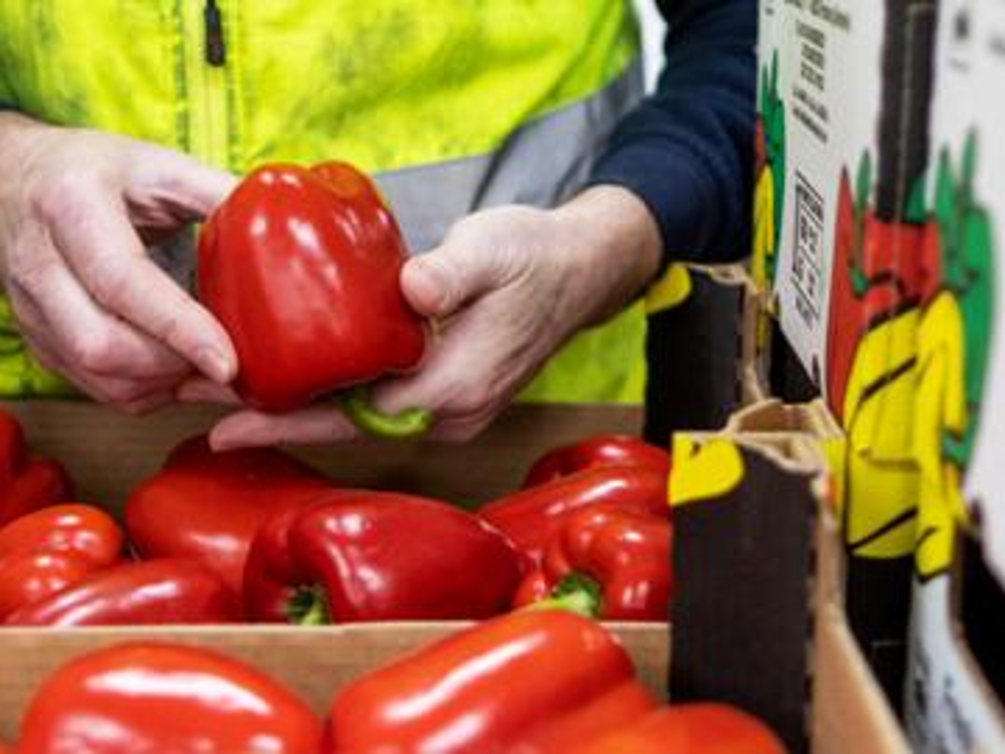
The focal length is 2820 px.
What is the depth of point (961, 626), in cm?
90.8
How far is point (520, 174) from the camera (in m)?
1.42
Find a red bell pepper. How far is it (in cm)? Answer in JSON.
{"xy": [378, 562], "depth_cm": 112.5}
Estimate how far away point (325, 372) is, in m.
1.18
